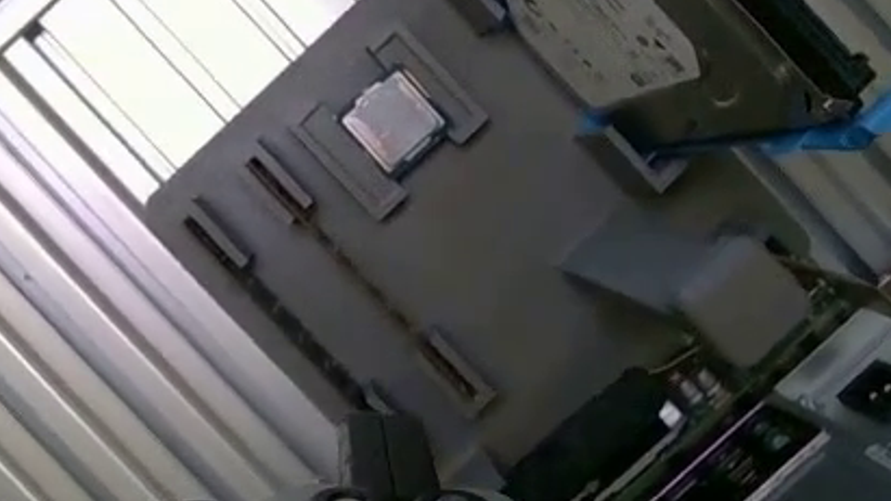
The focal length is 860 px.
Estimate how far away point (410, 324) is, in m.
0.370
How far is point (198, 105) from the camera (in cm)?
37.7
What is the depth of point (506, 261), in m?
0.372
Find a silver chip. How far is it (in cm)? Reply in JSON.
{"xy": [393, 118], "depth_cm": 35.9}
